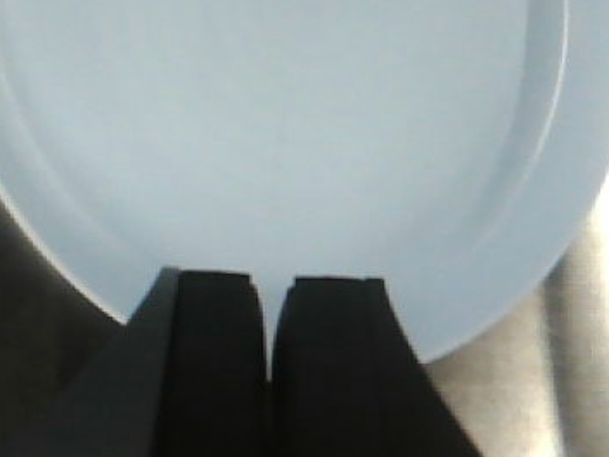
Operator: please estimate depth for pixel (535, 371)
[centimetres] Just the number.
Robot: 25.5
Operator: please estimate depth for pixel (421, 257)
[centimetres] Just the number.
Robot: 23.2
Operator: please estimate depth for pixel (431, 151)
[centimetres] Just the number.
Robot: 23.0
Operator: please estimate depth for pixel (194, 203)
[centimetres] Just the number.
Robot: 20.3
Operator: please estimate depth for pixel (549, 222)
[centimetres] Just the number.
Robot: 24.9
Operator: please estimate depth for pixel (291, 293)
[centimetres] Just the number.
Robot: 10.6
